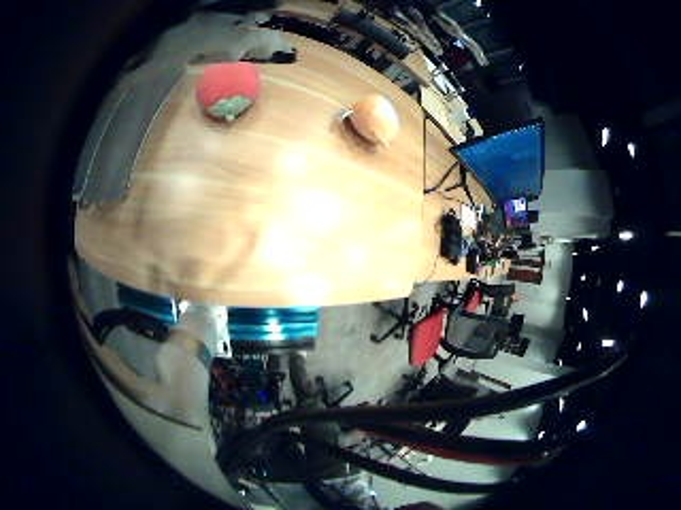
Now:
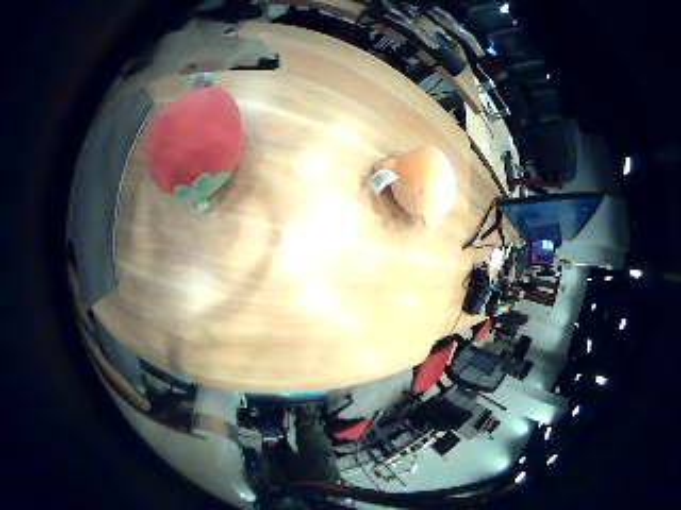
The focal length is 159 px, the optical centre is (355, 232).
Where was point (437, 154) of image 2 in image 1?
[380, 98]
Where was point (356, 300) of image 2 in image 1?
[333, 201]
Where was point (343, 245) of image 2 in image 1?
[321, 157]
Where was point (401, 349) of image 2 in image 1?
[382, 268]
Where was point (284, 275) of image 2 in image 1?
[277, 171]
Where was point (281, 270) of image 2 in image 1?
[276, 168]
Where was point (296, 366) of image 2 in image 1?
[282, 265]
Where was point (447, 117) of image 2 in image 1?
[401, 93]
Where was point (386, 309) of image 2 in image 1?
[360, 216]
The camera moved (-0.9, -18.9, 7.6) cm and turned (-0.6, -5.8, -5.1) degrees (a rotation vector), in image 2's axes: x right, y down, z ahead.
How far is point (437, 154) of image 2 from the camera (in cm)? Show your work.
Match in image 1: (380, 98)
Lens distortion: too large to triangulate
Estimated depth ≈ 19.4 cm
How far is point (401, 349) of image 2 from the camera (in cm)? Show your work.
Match in image 1: (382, 268)
Lens distortion: too large to triangulate
Estimated depth ≈ 32.5 cm
